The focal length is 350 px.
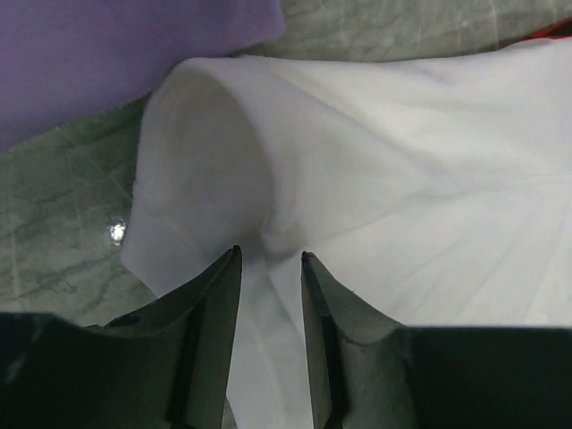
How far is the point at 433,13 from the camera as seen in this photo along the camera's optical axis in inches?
5.68

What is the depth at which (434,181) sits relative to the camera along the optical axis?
0.180 meters

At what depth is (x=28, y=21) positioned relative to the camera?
0.085 meters

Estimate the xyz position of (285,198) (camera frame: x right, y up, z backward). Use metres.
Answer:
(0.000, 0.008, -0.154)

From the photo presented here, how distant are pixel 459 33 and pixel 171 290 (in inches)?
6.71

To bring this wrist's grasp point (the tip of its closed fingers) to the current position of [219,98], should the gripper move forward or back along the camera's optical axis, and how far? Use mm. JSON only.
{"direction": "back", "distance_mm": 22}

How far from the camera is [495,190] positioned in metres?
0.203

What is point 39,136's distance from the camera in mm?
116

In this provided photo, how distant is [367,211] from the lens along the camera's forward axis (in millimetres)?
176

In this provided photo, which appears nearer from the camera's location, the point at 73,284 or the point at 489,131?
the point at 73,284

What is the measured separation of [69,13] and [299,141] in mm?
85

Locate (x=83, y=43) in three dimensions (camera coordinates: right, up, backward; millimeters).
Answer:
(-53, 46, -92)

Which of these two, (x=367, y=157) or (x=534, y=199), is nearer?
(x=367, y=157)

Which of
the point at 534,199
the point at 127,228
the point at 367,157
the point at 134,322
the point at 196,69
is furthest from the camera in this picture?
the point at 534,199

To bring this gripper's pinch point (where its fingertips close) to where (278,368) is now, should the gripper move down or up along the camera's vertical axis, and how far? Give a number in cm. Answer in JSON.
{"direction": "down", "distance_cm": 6.9}

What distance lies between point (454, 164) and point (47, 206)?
7.23 inches

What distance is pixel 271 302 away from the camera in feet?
0.593

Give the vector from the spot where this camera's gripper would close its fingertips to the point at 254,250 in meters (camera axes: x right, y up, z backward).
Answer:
(-0.008, 0.002, -0.016)

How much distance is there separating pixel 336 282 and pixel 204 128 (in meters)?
0.077

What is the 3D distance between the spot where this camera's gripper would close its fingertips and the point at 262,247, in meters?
0.017

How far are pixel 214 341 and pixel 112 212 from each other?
0.227 ft

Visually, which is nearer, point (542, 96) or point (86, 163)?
point (86, 163)

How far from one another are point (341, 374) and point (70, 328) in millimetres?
36

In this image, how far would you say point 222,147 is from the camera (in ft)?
0.460

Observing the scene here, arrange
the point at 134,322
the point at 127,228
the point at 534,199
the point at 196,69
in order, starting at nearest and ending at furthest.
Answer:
the point at 134,322 < the point at 196,69 < the point at 127,228 < the point at 534,199

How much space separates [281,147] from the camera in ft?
0.466

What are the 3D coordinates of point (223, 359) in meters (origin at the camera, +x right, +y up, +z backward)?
(-0.020, -0.047, -0.113)
